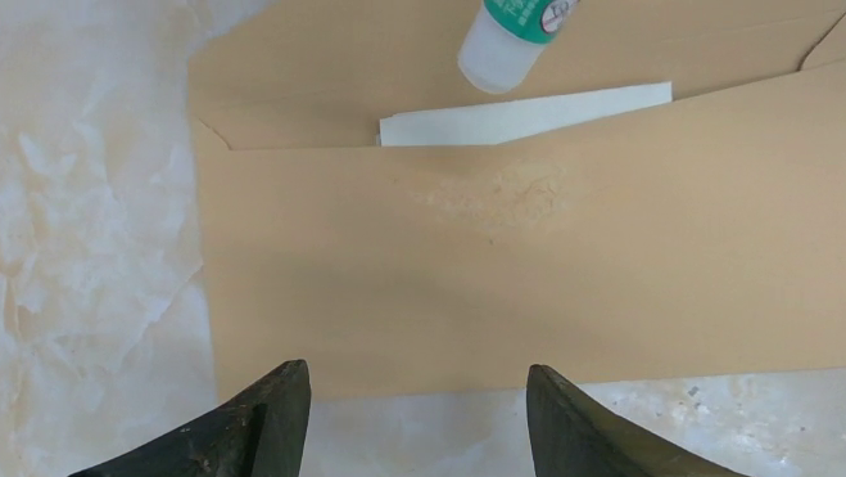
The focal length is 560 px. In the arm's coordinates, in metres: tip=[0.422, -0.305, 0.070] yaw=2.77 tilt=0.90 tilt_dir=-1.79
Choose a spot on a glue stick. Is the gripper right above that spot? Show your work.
Glue stick: at (515, 25)
Where the gripper would land: (439, 366)
Error right in the image ≈ 0.028 m
Error up in the image ≈ 0.082 m
Image right, in the arm's axes = (cos(yaw), sin(yaw)) = (cos(2.77), sin(2.77)) = (-0.932, 0.363)
Image up, in the arm's axes = (-sin(yaw), cos(yaw)) = (-0.363, -0.932)
Move = error right × image right + error up × image up = 0.028 × (-0.932, 0.363) + 0.082 × (-0.363, -0.932) = (-0.056, -0.066) m
New position = tip + move = (0.422, -0.305) + (-0.056, -0.066) = (0.366, -0.371) m
Length of the move = √((-0.056)² + (-0.066)²) = 0.087 m
Lined up (within 0.02 m)? 0.087 ≥ 0.02, so no
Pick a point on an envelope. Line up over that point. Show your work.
Envelope: at (625, 247)
Where the gripper would land: (439, 366)
Error right in the image ≈ 0.063 m
Error up in the image ≈ 0.040 m
Image right, in the arm's axes = (cos(yaw), sin(yaw)) = (cos(2.77), sin(2.77)) = (-0.932, 0.363)
Image up, in the arm's axes = (-sin(yaw), cos(yaw)) = (-0.363, -0.932)
Move = error right × image right + error up × image up = 0.063 × (-0.932, 0.363) + 0.040 × (-0.363, -0.932) = (-0.073, -0.014) m
New position = tip + move = (0.422, -0.305) + (-0.073, -0.014) = (0.349, -0.319) m
Length of the move = √((-0.073)² + (-0.014)²) = 0.074 m
Lined up before moving (within 0.02 m)? 0.074 ≥ 0.02, so no
